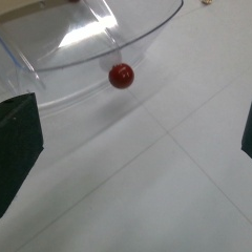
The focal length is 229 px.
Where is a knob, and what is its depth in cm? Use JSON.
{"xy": [121, 76], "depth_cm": 14.9}
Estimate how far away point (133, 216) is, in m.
0.140
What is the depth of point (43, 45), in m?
0.190
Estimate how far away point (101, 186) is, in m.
0.144
